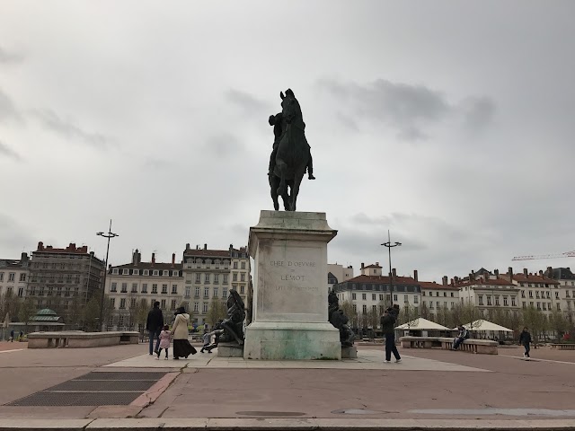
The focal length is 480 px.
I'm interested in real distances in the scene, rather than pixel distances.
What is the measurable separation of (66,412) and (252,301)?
10.1m

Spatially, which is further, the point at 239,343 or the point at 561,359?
the point at 561,359

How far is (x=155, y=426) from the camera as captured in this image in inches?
201

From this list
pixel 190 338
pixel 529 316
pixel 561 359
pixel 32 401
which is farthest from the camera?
pixel 529 316

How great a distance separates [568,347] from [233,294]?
4255 centimetres

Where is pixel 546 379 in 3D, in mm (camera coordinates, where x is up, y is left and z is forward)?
(-3816, -6032, 11219)

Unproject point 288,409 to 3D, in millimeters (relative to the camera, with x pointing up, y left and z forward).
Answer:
(-2549, -18, 6348)

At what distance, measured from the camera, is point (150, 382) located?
8641 mm

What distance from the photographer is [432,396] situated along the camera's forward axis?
7.64m

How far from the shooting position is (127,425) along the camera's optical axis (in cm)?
513

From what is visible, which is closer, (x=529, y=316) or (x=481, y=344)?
(x=481, y=344)

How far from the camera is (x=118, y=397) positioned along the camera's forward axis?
7.06 meters

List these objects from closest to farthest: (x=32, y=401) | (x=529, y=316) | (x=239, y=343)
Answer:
(x=32, y=401) → (x=239, y=343) → (x=529, y=316)

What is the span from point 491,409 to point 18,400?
21.5 feet

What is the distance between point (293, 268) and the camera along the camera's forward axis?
46.7ft

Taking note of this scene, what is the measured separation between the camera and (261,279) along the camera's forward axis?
45.9 feet

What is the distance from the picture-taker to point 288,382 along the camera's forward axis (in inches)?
347

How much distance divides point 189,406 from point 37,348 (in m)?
18.3

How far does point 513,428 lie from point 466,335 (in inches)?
1011

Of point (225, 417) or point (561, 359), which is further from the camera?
point (561, 359)

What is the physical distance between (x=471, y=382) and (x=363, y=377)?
2123 mm

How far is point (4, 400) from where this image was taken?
6.67 meters

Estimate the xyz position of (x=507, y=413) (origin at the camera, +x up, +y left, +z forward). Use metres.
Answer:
(-2.58, -2.86, 6.28)
